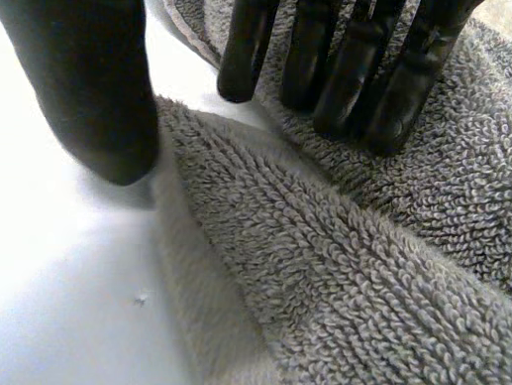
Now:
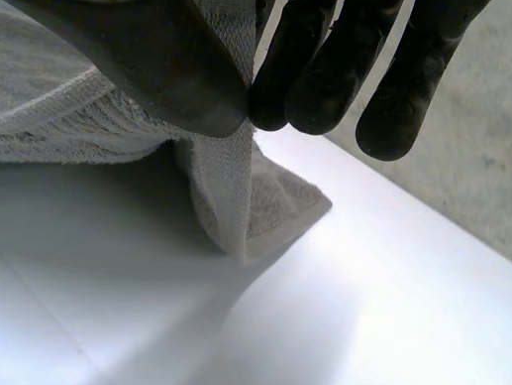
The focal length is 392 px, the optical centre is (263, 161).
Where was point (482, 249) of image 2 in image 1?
out of view
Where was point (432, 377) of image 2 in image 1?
out of view
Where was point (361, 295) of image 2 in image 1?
out of view
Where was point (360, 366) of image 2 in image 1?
out of view
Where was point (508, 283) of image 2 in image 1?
out of view
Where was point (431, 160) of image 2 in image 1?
out of view
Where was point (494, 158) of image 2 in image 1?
out of view
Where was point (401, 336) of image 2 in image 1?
out of view
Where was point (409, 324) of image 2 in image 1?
out of view
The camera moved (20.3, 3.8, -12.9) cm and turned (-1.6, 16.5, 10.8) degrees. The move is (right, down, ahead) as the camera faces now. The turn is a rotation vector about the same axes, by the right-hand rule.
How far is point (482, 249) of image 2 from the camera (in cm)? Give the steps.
Match in image 1: out of view, so can't triangulate
Estimated depth ≈ 56.6 cm
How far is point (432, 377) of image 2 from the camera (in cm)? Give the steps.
Match in image 1: out of view, so can't triangulate
Estimated depth ≈ 27.3 cm
